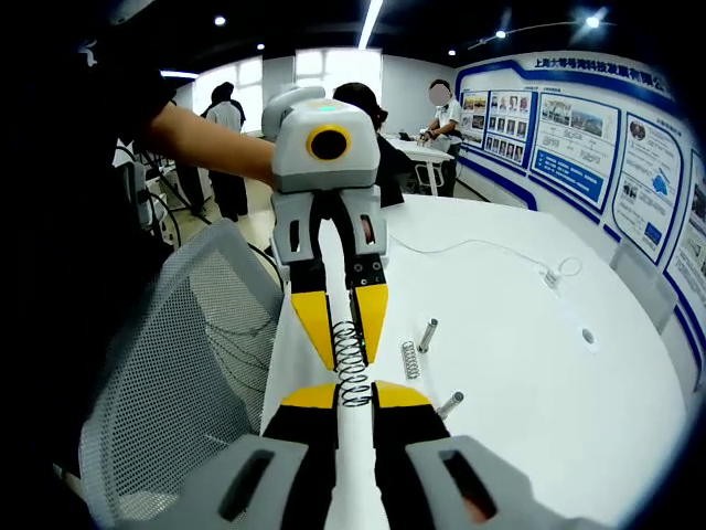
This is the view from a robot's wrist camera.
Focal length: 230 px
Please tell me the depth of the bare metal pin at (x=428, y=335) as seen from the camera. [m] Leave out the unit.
0.28

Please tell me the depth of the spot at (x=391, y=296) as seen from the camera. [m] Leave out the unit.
0.39

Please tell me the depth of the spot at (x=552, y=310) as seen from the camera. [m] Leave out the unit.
0.35

